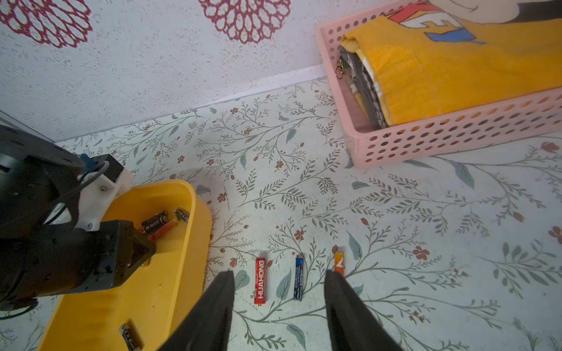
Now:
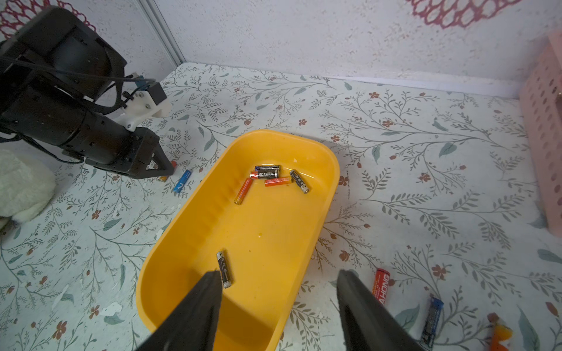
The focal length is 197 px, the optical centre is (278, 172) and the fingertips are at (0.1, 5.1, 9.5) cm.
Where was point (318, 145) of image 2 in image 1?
[176, 181]
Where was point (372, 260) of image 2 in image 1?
[254, 253]
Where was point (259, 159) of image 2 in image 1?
[143, 214]
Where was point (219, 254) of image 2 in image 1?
[122, 328]
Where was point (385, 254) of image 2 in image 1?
[262, 242]
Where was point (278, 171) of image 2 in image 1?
[163, 216]
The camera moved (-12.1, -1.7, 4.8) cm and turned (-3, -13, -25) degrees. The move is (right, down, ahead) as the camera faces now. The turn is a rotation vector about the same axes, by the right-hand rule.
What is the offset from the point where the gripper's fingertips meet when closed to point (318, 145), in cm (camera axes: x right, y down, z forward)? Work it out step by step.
In image 1: (176, 181)
Lens distortion: small
Corrected for the turn = (176, 181) rotated by (3, 13, 25) degrees = (233, 139)
Shift in x = 233 - 318 = -85 px
Pixels from centre = 233 - 278 = -45 px
Depth = (focal length * move right - pixels from centre * move ahead) / shift = (197 * (-12.1) - (-45) * 4.8) / (-85) = (-2383.7 - (-216)) / (-85) = -2167.7 / (-85) = 25.5 cm
Right of the camera ≈ 5.1 cm
Down from the camera ≈ -3.2 cm
From the fingertips = (right, down, depth) - fingertips = (5.1, -3.2, 25.5) - (0.1, 5.1, 9.5) = (5.0, -8.3, 16.0) cm
If I closed now, would that point be between the fingertips? no
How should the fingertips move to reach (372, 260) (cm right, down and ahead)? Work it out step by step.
In image 1: (254, 253)
Lens distortion: small
Corrected for the turn = (254, 253) rotated by (3, 13, 25) degrees = (269, 232)
Shift in x = 269 - 372 = -103 px
Pixels from centre = 269 - 278 = -9 px
Depth = (focal length * move right - pixels from centre * move ahead) / shift = (197 * (-12.1) - (-9) * 4.8) / (-103) = (-2383.7 - (-43.2)) / (-103) = -2340.5 / (-103) = 22.7 cm
Right of the camera ≈ 10.9 cm
Down from the camera ≈ 9.5 cm
From the fingertips = (right, down, depth) - fingertips = (10.9, 9.5, 22.7) - (0.1, 5.1, 9.5) = (10.8, 4.4, 13.2) cm
If I closed now, would that point be between the fingertips? no
